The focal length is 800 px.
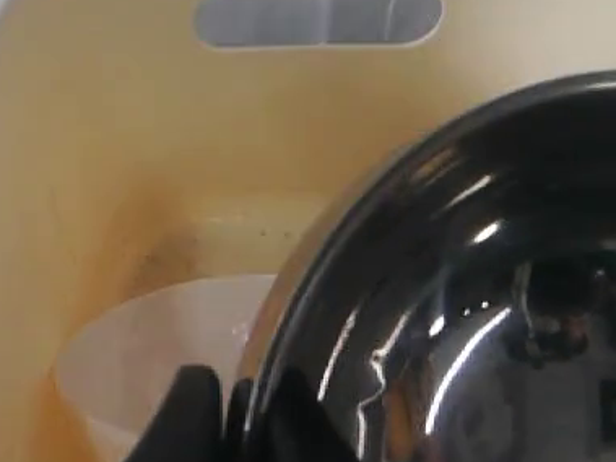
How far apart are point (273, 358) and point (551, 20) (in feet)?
0.579

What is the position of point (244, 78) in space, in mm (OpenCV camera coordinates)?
(-21, -50, 263)

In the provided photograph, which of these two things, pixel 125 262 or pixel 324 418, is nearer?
pixel 324 418

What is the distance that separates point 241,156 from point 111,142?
0.054 m

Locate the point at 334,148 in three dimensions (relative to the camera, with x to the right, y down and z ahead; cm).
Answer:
(1.0, -3.1, 30.1)

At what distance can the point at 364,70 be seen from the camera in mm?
266

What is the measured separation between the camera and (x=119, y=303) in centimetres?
29.6

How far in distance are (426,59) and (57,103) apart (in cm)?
11.9

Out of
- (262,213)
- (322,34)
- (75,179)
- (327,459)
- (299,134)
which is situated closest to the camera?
(327,459)

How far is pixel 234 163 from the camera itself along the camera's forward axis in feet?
0.990

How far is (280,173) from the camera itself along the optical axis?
0.311 m

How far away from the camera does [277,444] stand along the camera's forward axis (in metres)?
0.092

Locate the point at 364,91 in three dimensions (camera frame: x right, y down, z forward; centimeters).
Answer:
(1.9, -4.7, 27.4)

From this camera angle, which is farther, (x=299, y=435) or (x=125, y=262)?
(x=125, y=262)

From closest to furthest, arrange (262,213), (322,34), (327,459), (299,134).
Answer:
(327,459)
(299,134)
(262,213)
(322,34)

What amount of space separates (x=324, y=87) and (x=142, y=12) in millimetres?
68

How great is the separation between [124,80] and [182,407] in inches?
6.55

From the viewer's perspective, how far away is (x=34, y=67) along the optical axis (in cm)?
21.1

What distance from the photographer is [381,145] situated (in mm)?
301

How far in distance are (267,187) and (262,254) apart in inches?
1.06

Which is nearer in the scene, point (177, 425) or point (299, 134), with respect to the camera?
point (177, 425)

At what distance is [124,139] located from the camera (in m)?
0.268

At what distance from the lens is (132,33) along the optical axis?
23.5 centimetres
